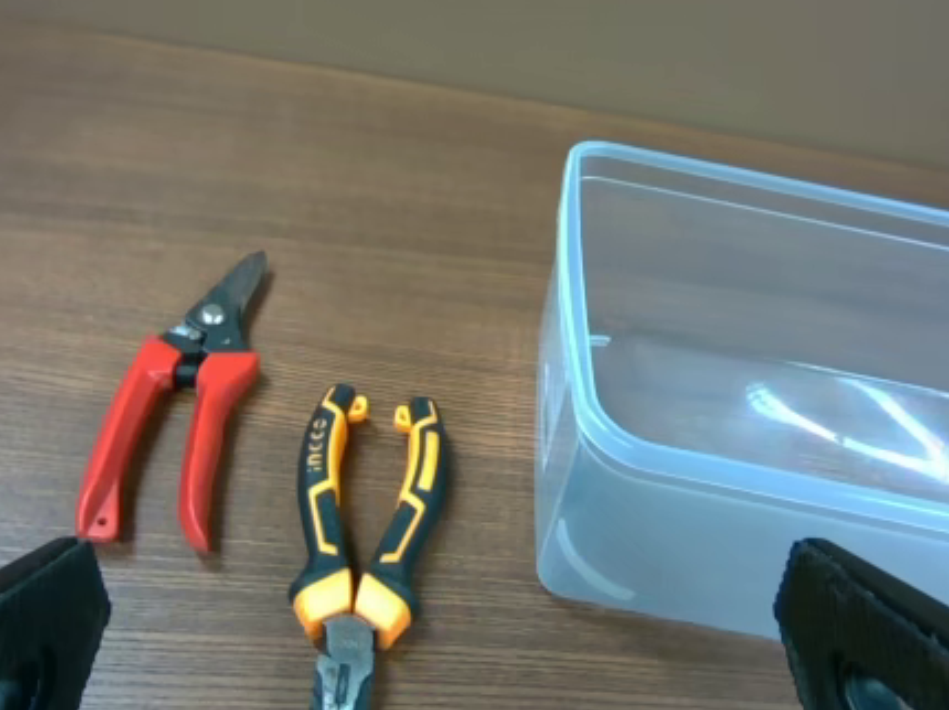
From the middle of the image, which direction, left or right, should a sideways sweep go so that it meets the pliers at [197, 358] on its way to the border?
left

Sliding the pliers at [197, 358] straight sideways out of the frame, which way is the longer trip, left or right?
right

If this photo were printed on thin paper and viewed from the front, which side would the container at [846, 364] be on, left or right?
right

